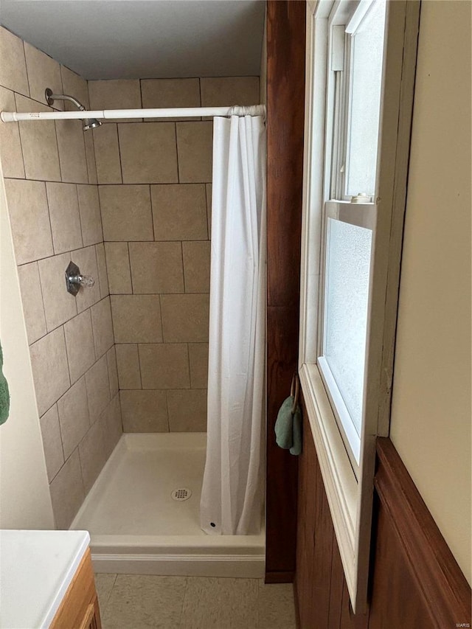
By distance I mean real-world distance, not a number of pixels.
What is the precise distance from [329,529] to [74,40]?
6.46ft

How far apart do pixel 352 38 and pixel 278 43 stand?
37 centimetres

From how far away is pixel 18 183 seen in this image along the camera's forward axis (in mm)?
1651

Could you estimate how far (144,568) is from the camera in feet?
6.45

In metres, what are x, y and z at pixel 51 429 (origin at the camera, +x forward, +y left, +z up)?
(1.88, 0.78, -0.49)

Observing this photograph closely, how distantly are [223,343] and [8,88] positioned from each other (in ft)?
4.06

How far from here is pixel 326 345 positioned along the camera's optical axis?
133 centimetres

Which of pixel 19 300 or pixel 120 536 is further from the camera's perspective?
pixel 120 536

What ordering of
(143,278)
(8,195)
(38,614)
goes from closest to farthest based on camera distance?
(38,614) < (8,195) < (143,278)

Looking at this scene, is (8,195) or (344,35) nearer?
(344,35)

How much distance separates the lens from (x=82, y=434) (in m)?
2.21

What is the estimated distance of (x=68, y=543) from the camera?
1210 millimetres

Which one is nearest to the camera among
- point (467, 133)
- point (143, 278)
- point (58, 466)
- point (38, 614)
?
point (467, 133)

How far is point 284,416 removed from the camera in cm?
149

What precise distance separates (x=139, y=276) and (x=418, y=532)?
2290 mm

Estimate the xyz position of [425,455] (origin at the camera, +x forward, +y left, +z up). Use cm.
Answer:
(47, -20, -15)

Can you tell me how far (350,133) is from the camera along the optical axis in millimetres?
1102

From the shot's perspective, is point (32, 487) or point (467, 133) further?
point (32, 487)

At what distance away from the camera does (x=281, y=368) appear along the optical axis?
1.64m

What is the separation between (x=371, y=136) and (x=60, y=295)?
1534 millimetres

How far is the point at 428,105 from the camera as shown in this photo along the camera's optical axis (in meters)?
0.45

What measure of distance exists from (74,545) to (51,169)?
1.49 metres

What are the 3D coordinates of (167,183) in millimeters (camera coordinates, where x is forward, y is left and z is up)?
(2443, 380, 724)
